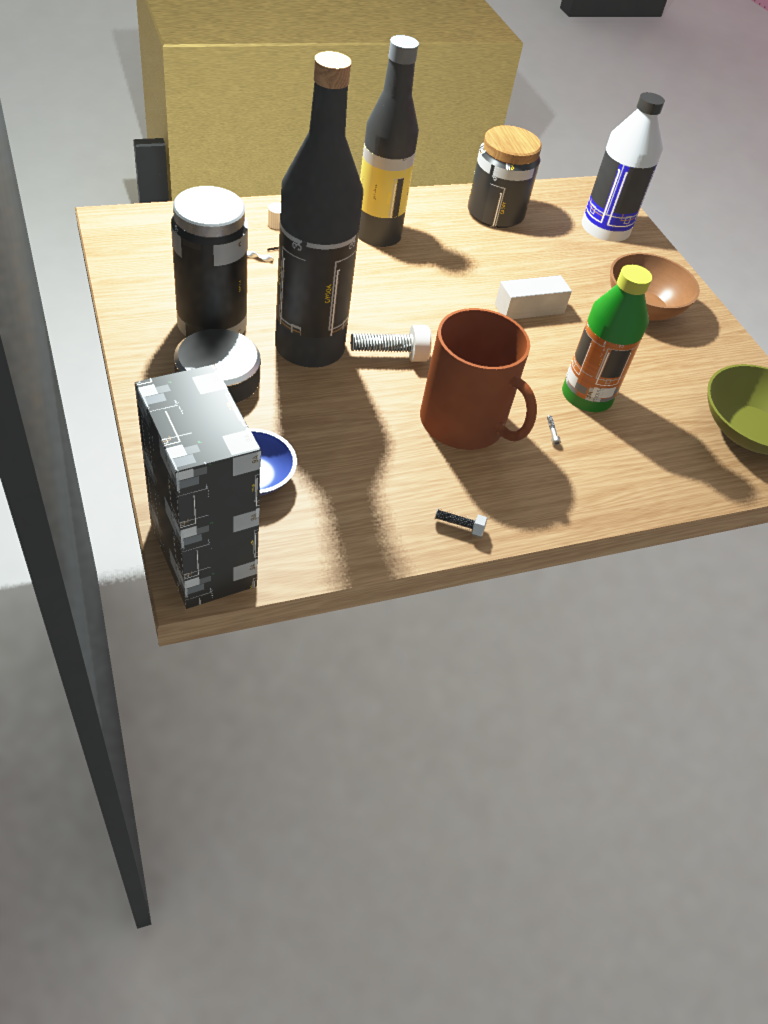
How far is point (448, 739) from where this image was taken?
150.2 centimetres

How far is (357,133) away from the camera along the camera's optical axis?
7.228 ft

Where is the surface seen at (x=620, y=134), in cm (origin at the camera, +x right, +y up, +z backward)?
(28.9, 46.1, -108.5)

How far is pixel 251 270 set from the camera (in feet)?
3.392

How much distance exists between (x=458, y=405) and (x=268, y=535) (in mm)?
220

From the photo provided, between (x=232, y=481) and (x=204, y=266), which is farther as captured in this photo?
(x=204, y=266)

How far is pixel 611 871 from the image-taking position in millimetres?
1393

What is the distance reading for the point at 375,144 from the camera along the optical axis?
3.289ft

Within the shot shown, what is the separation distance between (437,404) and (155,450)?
31.2 centimetres

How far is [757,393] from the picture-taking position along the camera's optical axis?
0.985 metres

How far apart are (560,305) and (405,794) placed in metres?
0.815

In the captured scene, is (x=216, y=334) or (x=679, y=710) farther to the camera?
(x=679, y=710)

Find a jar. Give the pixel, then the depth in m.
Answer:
(210, 260), 0.856 m

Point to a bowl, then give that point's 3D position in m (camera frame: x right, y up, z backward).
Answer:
[663,284], at (0.344, 0.280, -1.096)

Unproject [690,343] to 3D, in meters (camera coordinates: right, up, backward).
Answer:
(0.362, 0.199, -1.052)

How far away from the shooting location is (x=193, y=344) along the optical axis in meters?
0.887

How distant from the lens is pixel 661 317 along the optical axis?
1.040 m

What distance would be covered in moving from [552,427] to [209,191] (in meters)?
0.413

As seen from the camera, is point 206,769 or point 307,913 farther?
point 206,769
